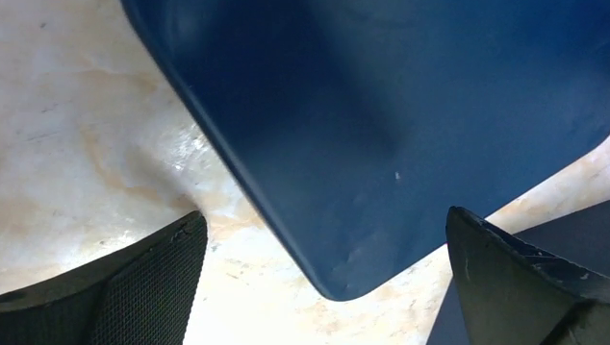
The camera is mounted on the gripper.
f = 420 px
Operator: Does point x=115, y=228 sit beyond the 30 cm mark from the camera?
Robot: Nope
Operator: Which object has the greater depth, point x=326, y=235 or point x=322, y=116?
Robot: point x=326, y=235
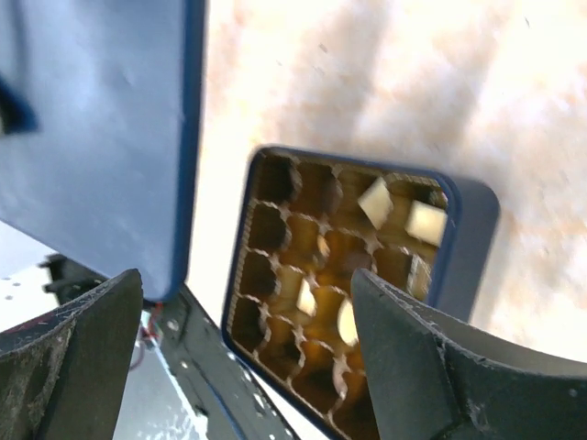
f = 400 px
Operator: Does point x=391, y=236 sit beyond the 10 cm mark from the camera?
Robot: Yep
Operator: Which object has the greater depth, point x=557, y=20 or point x=298, y=66?
Robot: point x=298, y=66
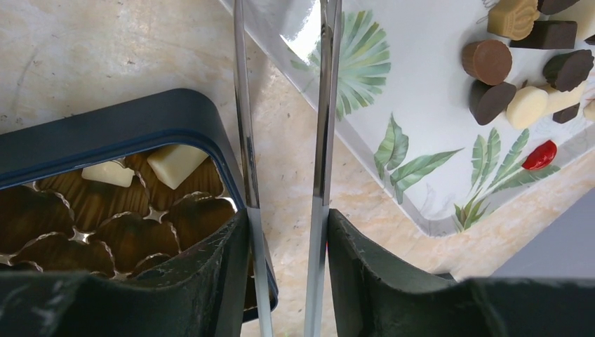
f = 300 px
Operator: Does point x=219, y=53 sit beyond the 14 cm mark from the camera?
Robot: Yep
Operator: Which object has the greater depth, point x=563, y=50 or point x=501, y=177?
Robot: point x=501, y=177
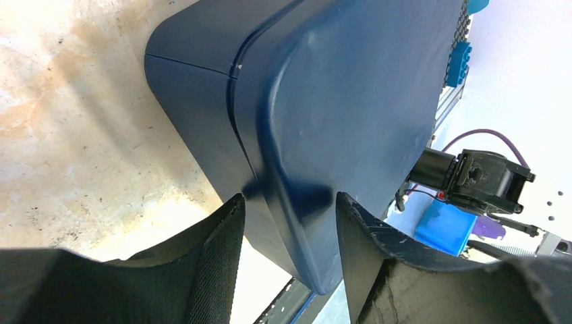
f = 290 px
Operator: Does point x=526, y=128 sit beyond the 40 cm mark from the camera?
Robot: Yep
Operator: Which object has the greater depth, point x=218, y=36 or point x=440, y=105?
Robot: point x=440, y=105
